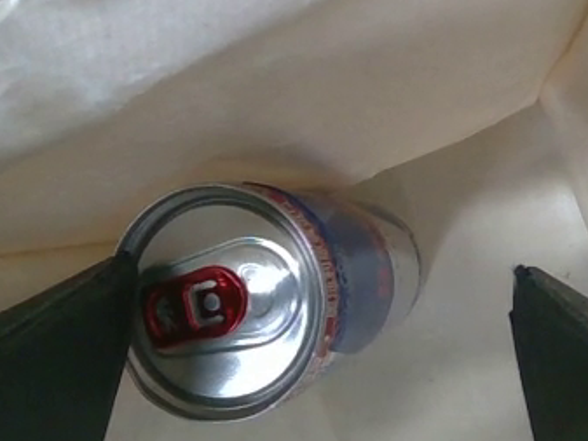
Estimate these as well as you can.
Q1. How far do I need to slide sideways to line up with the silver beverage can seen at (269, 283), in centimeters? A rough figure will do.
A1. 1 cm to the left

